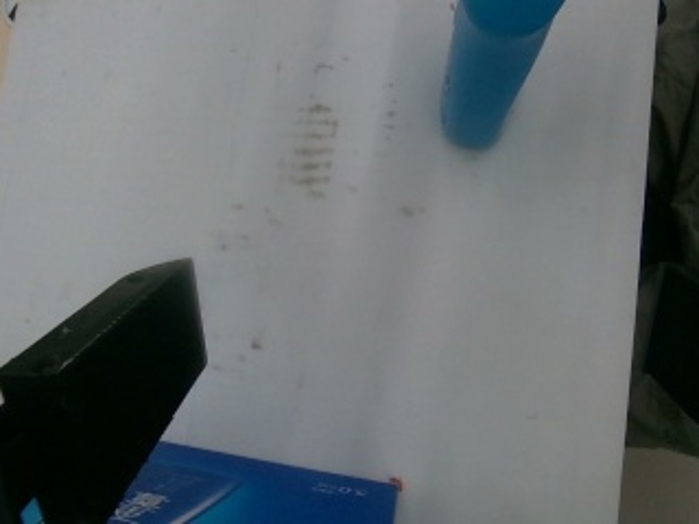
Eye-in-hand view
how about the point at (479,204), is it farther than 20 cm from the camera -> yes
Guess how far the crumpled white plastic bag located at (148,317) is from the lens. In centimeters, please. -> I can't spot any crumpled white plastic bag.
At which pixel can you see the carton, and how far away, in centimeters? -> (258,496), 27.1 cm
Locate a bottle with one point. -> (483,75)
